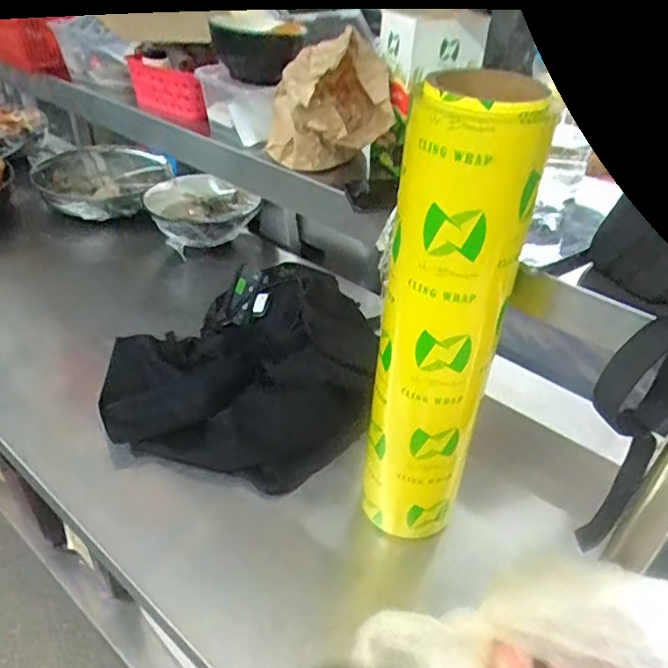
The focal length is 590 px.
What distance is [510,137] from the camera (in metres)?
0.391

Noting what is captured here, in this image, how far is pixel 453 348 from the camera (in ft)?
1.614

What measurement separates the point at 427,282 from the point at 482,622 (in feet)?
0.909

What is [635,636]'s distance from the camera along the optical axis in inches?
16.43

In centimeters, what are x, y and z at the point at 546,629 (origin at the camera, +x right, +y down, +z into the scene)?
(16.1, 22.5, 45.2)

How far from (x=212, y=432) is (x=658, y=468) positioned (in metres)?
0.473

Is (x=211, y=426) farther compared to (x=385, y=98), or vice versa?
(x=211, y=426)

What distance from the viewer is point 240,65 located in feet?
2.259

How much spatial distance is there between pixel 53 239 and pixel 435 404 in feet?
3.472

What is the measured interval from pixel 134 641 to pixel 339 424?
91.5 centimetres

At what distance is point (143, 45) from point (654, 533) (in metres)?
0.809

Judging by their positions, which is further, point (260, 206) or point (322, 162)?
point (260, 206)

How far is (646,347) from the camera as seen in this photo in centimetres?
45.7

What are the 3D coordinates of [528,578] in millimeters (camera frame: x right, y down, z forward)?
(167, 210, 510)

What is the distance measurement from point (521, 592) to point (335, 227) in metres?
0.786

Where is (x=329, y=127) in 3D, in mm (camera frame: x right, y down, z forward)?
(-5, -203, 585)

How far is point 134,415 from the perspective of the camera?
73.0cm

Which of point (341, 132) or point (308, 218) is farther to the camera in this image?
point (308, 218)

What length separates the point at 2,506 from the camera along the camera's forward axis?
1.387 meters

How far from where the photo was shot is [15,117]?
4.268ft

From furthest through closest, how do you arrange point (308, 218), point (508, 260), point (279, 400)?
point (308, 218) > point (279, 400) > point (508, 260)

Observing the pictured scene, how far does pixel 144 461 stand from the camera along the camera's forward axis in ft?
2.390

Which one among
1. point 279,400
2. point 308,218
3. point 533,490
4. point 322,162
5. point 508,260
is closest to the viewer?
point 508,260
